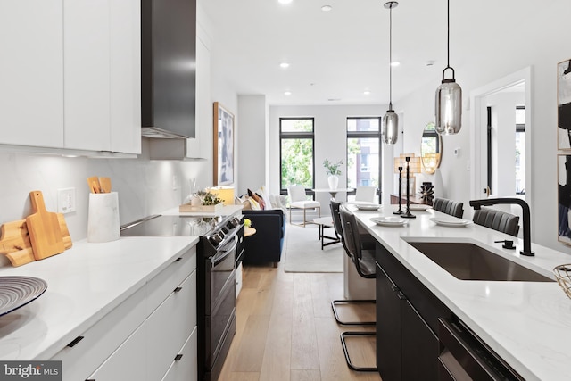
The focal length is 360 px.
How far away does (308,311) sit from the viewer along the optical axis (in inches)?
129

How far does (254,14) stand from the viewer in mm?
3432

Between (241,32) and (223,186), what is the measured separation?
244cm

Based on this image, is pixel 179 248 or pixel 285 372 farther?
pixel 285 372

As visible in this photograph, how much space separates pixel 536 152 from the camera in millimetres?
3510

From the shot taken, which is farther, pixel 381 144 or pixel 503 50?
pixel 381 144

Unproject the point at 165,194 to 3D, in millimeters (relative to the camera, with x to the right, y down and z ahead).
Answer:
(-1014, 30, 3051)

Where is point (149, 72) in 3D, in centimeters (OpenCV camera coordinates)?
(-73, -63, 194)

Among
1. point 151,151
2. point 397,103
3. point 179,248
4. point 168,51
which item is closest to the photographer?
point 179,248

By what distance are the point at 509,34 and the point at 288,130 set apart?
557 cm

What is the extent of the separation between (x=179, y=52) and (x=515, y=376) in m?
2.35

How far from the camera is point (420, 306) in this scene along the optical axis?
140 cm

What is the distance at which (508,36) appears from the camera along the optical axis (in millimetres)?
3934

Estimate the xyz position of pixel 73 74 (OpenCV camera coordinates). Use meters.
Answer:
(-0.77, -0.42, 1.31)

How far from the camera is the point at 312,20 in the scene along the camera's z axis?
3580 millimetres

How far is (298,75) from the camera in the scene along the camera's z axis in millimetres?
5766

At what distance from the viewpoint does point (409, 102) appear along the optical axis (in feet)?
24.2

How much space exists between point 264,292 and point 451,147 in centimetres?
377

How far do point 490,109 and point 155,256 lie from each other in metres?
5.03

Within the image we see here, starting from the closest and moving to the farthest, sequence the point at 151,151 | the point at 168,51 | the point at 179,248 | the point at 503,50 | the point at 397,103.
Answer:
the point at 179,248 → the point at 168,51 → the point at 151,151 → the point at 503,50 → the point at 397,103

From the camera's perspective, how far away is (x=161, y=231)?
210 centimetres

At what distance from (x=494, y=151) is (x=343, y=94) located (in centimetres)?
328

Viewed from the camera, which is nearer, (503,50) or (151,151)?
(151,151)
